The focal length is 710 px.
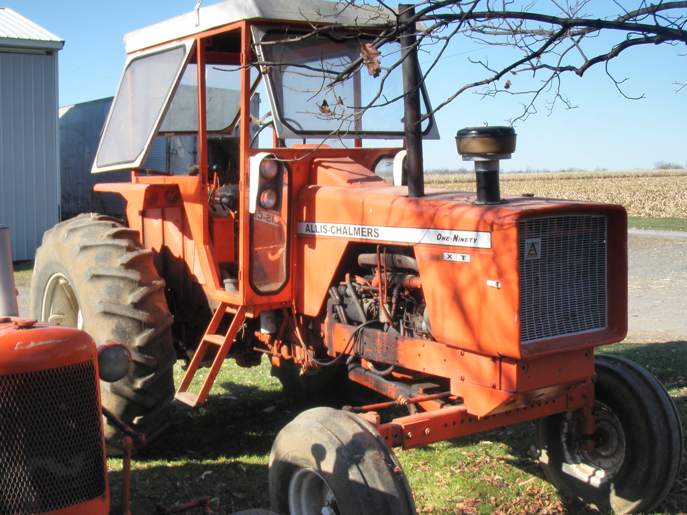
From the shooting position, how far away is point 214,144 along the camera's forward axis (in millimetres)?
5177

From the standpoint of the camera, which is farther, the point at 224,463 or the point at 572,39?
the point at 224,463

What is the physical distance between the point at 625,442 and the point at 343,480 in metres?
1.70

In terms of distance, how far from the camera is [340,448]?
310cm

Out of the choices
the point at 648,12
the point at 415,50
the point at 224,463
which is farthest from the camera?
the point at 224,463

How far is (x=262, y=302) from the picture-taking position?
4158 millimetres

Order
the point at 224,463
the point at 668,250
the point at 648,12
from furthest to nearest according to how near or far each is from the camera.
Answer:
the point at 668,250 → the point at 224,463 → the point at 648,12

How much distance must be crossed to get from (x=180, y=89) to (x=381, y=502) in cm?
360

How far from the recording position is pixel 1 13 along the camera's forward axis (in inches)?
631

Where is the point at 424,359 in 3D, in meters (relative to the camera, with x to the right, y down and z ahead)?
(0.41, 0.51, 3.53)

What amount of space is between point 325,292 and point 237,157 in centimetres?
171

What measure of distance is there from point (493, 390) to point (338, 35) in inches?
80.2

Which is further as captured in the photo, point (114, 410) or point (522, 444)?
point (522, 444)

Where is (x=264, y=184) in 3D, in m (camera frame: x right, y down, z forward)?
(-0.45, -0.41, 4.02)

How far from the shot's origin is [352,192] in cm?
386

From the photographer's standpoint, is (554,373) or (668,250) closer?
(554,373)

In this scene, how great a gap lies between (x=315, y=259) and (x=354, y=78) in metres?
1.44

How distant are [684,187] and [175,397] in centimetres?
2957

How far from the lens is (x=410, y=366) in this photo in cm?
359

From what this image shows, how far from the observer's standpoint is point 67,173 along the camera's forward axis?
21.6 metres

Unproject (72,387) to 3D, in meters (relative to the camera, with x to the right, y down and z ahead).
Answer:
(-0.91, 0.44, 2.36)

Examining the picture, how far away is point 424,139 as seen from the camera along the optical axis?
4.72 meters

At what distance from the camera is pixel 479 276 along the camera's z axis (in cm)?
318
